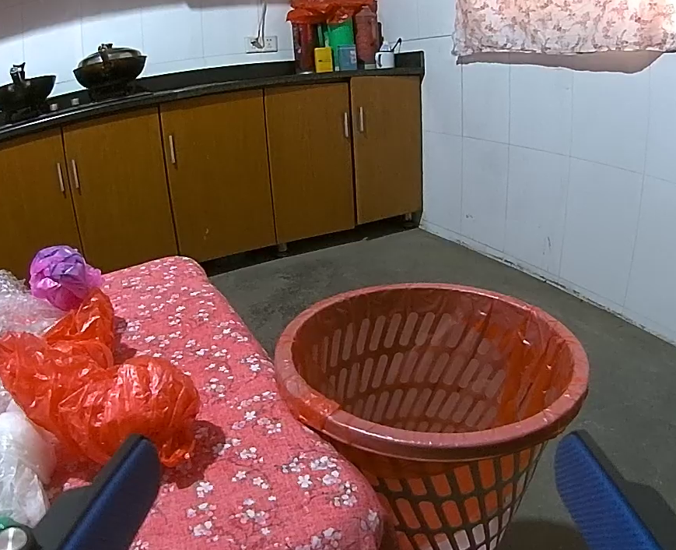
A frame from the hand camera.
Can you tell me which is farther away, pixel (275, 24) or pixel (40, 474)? My answer is pixel (275, 24).
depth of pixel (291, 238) Depth: 2.06 m.
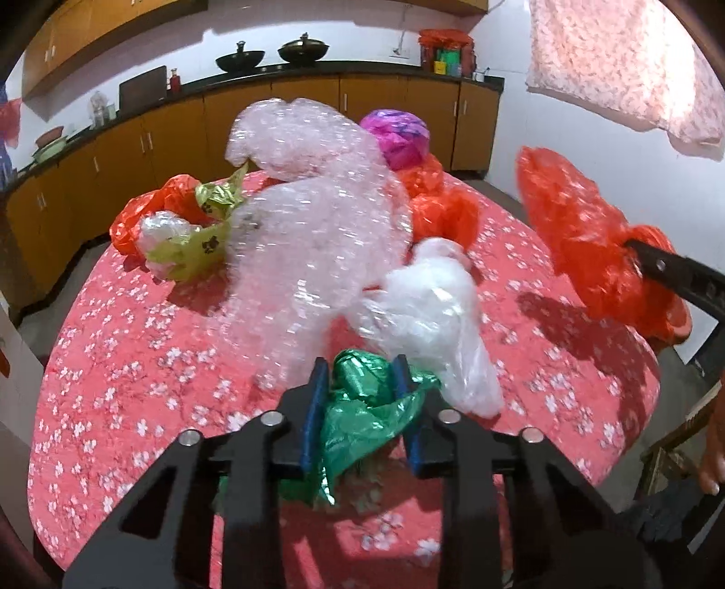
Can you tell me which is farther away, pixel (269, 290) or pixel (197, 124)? My answer is pixel (197, 124).
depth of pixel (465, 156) Depth: 1.74 m.
